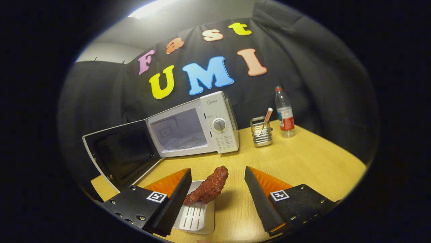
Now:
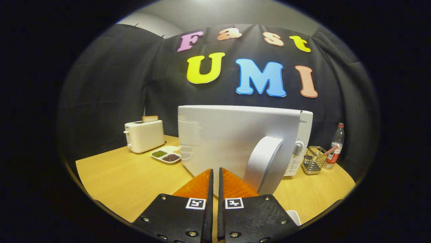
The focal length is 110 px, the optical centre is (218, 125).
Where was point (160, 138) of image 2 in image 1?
hidden
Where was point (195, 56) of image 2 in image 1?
[153, 76]
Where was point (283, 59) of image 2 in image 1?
[224, 51]
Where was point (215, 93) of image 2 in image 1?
[176, 101]
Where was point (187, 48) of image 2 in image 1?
[146, 69]
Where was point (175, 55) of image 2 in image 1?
[138, 79]
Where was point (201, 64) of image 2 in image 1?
[159, 81]
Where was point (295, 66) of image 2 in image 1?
[237, 52]
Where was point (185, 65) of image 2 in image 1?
[148, 85]
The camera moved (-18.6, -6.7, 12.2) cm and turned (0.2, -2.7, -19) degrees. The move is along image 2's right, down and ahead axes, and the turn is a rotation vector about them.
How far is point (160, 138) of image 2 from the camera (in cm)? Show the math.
In image 1: hidden, so can't triangulate
Depth by eye ~ 56.2 cm
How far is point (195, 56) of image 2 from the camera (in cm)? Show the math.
In image 1: (153, 76)
Lens distortion: too large to triangulate
Depth by eye ~ 73.1 cm
